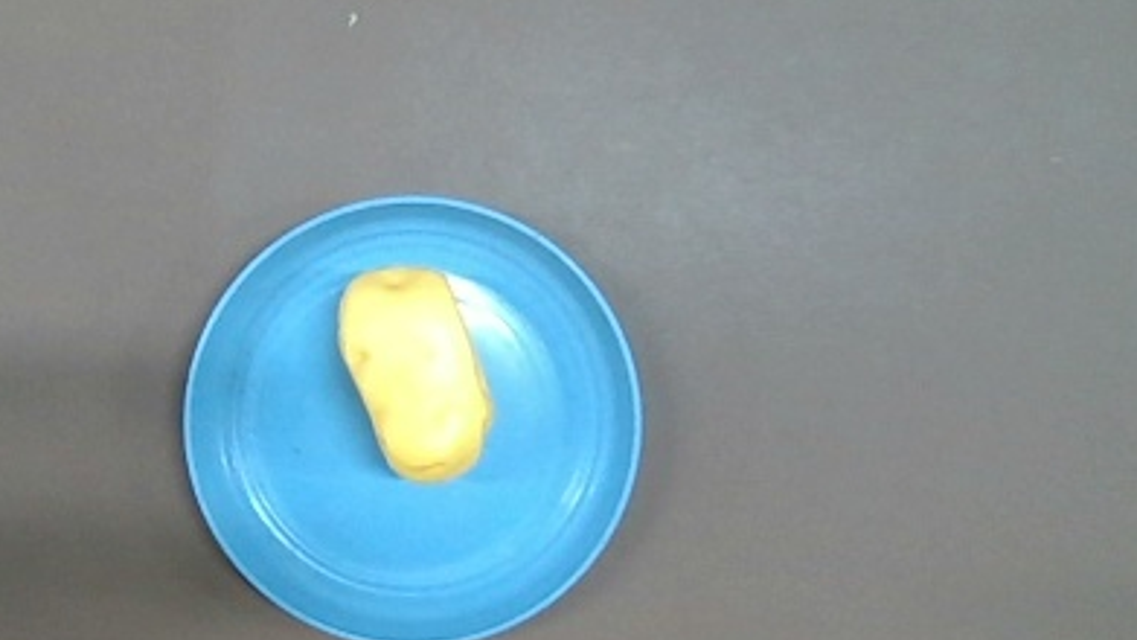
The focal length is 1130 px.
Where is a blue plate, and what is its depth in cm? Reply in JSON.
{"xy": [388, 560], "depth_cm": 50.7}
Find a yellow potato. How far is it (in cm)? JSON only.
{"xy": [408, 353], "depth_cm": 45.2}
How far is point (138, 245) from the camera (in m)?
0.50
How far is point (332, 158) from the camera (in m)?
0.50
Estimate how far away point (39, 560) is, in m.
0.52
